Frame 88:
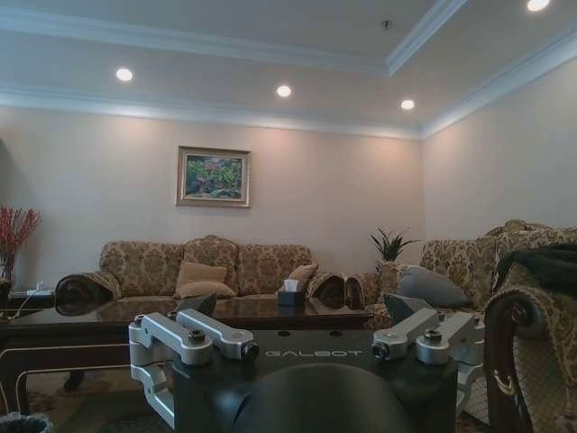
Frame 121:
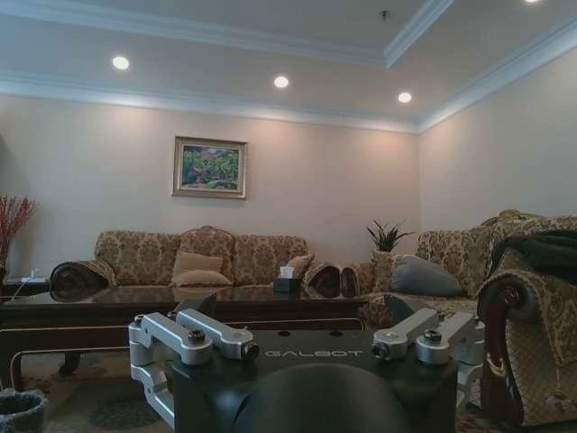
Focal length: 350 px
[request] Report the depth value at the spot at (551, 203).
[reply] 9.1 ft or so.
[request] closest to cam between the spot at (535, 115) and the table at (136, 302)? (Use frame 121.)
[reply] That's the table at (136, 302).
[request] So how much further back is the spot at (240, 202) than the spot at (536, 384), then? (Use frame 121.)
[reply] Approximately 8.2 ft.
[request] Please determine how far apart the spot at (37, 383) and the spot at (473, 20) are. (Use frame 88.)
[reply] 12.7 ft or so.
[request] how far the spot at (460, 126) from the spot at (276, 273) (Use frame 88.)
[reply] About 8.5 ft apart.
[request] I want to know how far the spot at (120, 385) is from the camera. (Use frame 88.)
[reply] Around 7.2 ft.
